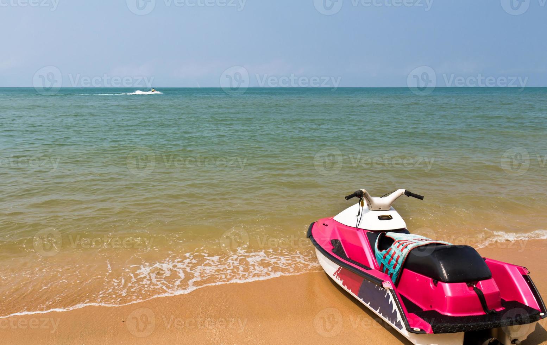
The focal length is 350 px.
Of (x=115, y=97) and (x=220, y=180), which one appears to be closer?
(x=220, y=180)

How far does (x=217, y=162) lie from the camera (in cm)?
1220

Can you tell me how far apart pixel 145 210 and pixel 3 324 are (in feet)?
12.0

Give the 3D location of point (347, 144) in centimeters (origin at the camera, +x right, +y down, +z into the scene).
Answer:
(336, -128, 1590)

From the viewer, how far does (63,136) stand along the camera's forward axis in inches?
686

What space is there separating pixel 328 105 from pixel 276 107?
8257mm

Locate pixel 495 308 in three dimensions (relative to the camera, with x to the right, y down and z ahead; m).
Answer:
(2.25, 1.38, 3.55)

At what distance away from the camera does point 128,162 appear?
39.7 ft

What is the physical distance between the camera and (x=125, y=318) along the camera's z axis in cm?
437

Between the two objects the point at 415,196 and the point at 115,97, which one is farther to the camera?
the point at 115,97

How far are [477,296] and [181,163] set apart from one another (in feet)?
33.1

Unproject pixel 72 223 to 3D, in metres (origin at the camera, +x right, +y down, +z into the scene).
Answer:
(-4.04, 1.03, 7.05)

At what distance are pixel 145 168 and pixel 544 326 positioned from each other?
34.1ft

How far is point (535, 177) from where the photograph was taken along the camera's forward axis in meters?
10.6

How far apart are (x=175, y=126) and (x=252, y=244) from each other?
55.0 ft

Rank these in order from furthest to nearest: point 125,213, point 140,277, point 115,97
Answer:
point 115,97
point 125,213
point 140,277

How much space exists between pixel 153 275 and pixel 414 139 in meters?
15.0

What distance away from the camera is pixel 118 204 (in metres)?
8.11

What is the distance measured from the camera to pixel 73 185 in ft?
30.9

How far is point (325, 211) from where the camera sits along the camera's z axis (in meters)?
7.80

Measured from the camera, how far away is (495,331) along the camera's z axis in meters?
3.53

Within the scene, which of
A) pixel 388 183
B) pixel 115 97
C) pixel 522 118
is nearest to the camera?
pixel 388 183

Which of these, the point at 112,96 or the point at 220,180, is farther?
the point at 112,96
